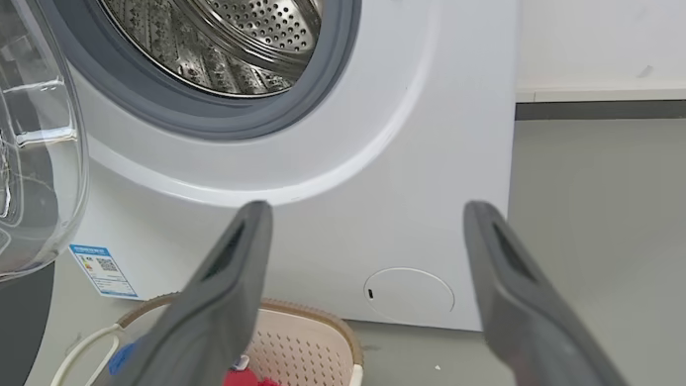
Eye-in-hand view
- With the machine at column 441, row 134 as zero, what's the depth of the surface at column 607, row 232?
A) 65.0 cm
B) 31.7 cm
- B
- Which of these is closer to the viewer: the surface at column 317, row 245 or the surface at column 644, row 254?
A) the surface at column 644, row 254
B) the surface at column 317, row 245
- B
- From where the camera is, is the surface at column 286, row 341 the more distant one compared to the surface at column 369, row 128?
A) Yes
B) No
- A
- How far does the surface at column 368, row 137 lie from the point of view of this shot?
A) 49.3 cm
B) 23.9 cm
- A
